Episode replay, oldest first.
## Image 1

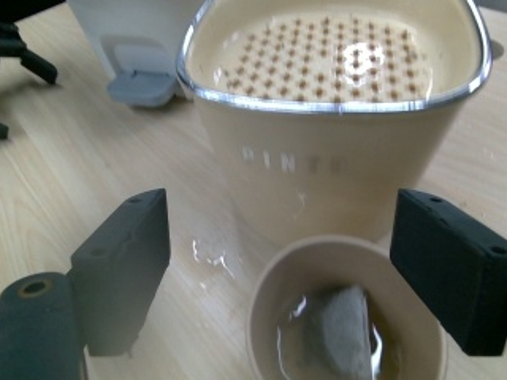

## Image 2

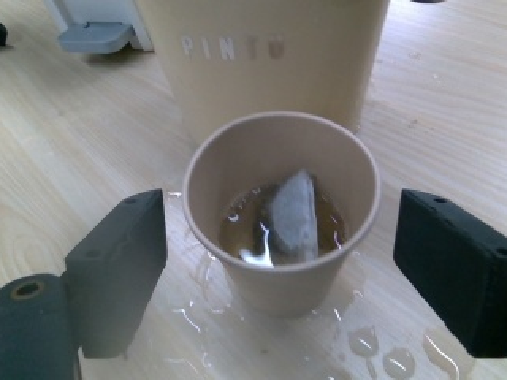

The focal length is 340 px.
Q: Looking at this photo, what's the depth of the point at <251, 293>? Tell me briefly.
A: Close to 0.153 m.
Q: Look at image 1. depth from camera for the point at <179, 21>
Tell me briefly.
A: Approximately 0.285 m.
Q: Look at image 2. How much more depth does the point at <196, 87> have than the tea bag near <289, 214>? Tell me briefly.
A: About 0.032 m.
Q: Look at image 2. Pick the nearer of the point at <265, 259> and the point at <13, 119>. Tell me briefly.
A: Pretty sure it's the point at <265, 259>.
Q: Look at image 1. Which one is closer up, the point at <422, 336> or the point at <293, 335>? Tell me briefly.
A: The point at <422, 336> sits closer.
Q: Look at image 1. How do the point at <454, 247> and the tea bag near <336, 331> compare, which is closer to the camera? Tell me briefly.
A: The point at <454, 247> is nearer.
